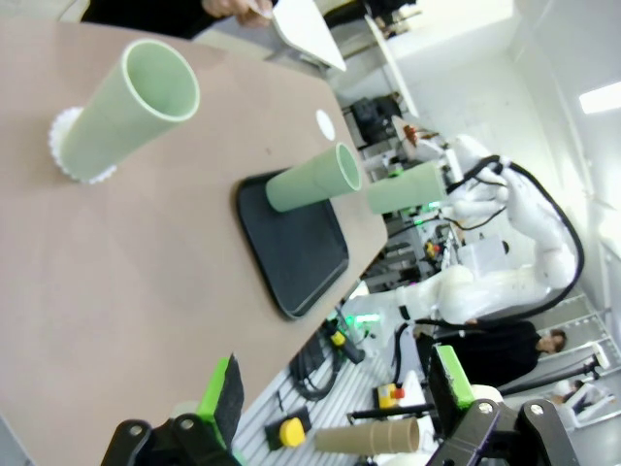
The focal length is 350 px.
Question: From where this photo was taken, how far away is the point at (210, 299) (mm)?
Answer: 462

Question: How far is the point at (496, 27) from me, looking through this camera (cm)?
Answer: 311.3

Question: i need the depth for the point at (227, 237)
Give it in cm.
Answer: 52.7

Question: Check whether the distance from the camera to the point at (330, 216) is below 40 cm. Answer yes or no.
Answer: No

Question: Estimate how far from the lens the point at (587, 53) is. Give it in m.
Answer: 2.223

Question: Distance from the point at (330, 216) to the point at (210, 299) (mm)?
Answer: 444

